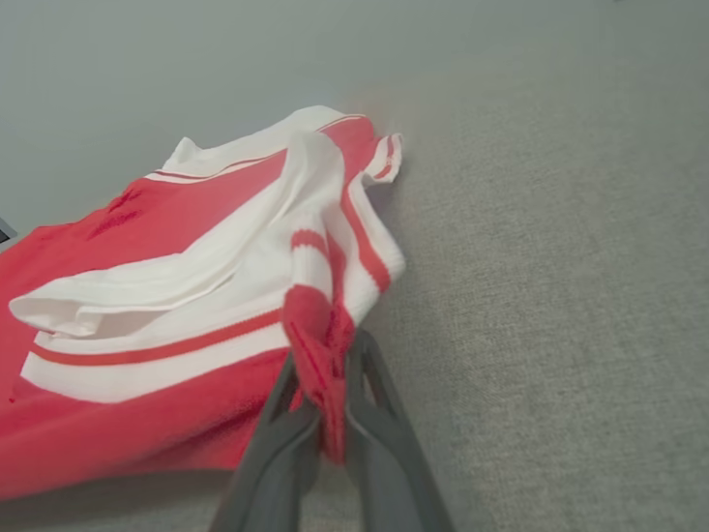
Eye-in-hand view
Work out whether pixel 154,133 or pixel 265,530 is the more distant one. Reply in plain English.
Comparing pixel 154,133 with pixel 265,530, the object at greater depth is pixel 154,133.
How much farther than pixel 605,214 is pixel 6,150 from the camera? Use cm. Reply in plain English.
The depth gap between pixel 605,214 and the farther pixel 6,150 is 48.7 cm.
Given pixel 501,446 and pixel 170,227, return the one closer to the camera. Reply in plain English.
In the comparison between pixel 501,446 and pixel 170,227, the closer to the camera is pixel 501,446.
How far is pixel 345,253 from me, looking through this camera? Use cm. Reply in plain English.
The range from the camera to pixel 345,253 is 11.5 cm.
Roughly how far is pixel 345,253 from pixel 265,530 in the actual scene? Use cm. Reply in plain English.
Measured point to point, pixel 345,253 and pixel 265,530 are 6.7 cm apart.
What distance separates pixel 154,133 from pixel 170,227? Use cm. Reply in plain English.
The straight-line distance between pixel 154,133 and pixel 170,227 is 45.4 cm.
